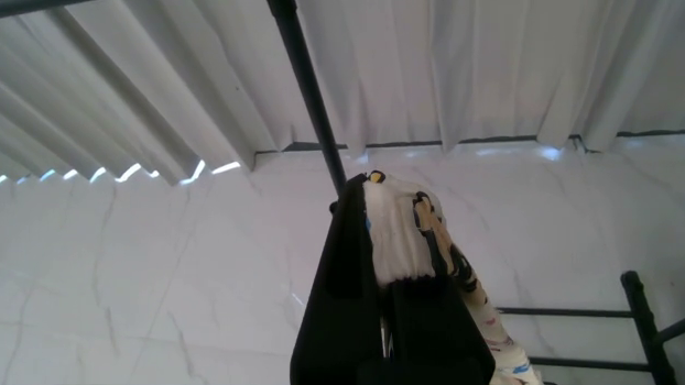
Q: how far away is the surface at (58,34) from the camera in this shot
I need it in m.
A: 1.202 m.
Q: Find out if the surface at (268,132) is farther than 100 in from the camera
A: No.
